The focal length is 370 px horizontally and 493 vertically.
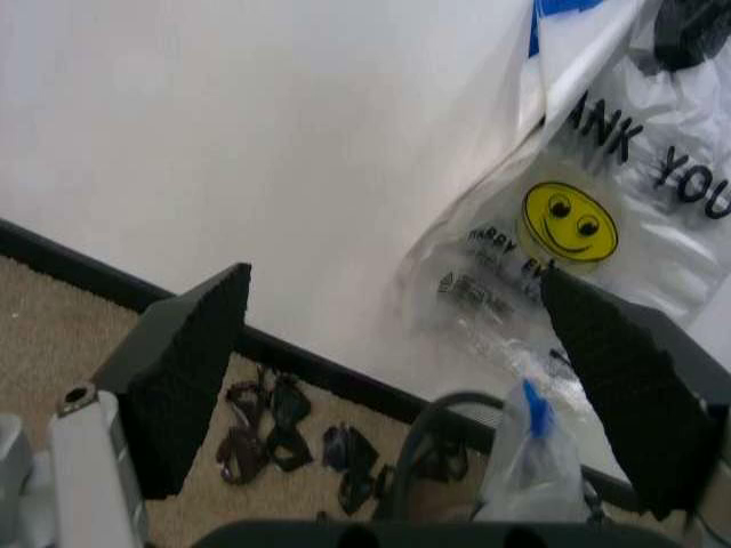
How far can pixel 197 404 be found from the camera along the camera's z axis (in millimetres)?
96

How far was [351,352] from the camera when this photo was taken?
1.949 ft

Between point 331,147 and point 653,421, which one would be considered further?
point 331,147

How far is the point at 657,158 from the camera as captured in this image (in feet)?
1.230

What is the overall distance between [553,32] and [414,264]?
0.220m

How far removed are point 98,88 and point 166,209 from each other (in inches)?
4.88

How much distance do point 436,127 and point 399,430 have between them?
40.0cm

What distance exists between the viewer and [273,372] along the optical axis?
0.606m

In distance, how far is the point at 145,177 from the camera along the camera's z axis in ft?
1.539

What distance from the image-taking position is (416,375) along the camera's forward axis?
0.610 metres

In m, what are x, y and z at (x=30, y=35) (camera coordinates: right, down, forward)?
(-0.358, -0.196, 0.399)

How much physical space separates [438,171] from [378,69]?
0.114m

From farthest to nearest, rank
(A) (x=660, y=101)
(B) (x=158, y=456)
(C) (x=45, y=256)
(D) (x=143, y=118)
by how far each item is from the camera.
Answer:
1. (C) (x=45, y=256)
2. (D) (x=143, y=118)
3. (A) (x=660, y=101)
4. (B) (x=158, y=456)

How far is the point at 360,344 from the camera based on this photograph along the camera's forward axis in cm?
58.4

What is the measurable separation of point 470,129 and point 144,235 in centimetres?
43.9

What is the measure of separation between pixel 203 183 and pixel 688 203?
21.45 inches

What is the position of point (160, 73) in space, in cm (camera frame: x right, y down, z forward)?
(-22.4, -17.0, 40.9)

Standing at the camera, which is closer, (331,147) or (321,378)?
(331,147)

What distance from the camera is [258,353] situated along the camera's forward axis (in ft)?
1.962

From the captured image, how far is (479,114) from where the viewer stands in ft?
1.350

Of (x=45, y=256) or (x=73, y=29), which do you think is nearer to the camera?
(x=73, y=29)

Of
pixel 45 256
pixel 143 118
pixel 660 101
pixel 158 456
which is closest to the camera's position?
pixel 158 456

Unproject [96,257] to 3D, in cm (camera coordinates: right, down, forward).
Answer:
(-38.5, -2.3, 53.5)
